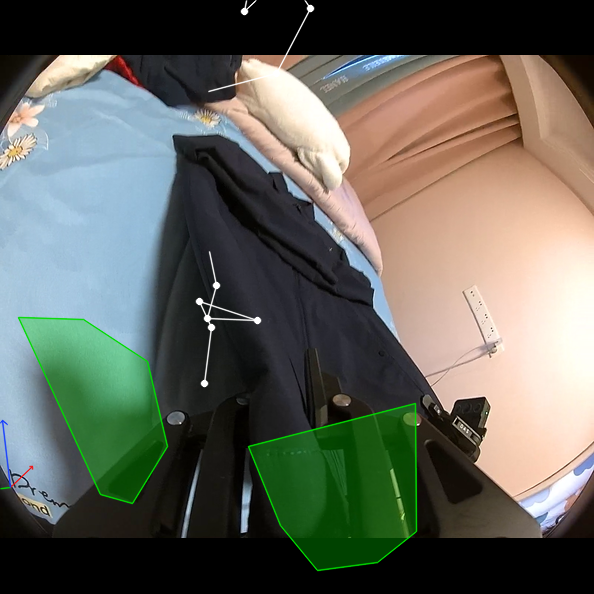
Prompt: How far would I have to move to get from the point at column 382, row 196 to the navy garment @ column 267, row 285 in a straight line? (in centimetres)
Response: 161.1 cm

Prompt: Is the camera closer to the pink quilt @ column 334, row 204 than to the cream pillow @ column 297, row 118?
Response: no

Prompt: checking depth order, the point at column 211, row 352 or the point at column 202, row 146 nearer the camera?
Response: the point at column 211, row 352

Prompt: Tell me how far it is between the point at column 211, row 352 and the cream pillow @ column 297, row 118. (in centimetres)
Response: 62.0 cm

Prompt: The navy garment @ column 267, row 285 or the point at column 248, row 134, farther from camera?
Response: the point at column 248, row 134

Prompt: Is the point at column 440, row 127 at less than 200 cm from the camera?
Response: yes

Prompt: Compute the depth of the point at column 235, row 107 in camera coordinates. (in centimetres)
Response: 42.5 cm

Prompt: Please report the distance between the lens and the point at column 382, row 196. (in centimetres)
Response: 152.6 cm

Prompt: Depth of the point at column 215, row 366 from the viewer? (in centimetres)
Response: 17.7 cm

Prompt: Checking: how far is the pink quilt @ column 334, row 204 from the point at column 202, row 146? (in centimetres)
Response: 58.1 cm

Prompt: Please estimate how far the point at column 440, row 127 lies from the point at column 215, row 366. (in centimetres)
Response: 178.4 cm

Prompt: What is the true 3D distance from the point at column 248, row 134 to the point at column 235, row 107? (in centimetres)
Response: 9.1 cm

